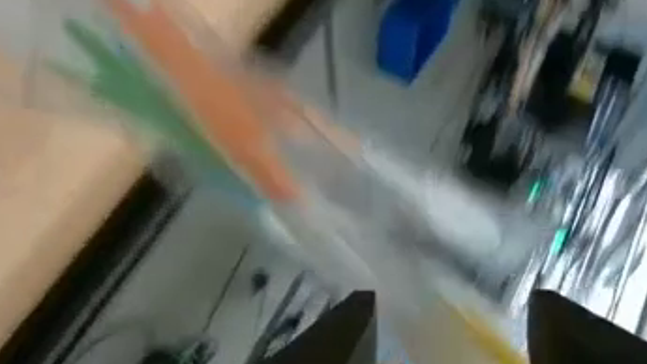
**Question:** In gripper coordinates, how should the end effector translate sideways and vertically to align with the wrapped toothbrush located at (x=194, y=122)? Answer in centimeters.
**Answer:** You'd move 5.6 centimeters to the left and 2.6 centimeters up.

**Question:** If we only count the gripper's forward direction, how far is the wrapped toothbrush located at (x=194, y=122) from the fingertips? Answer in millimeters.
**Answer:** 39 millimeters or so.

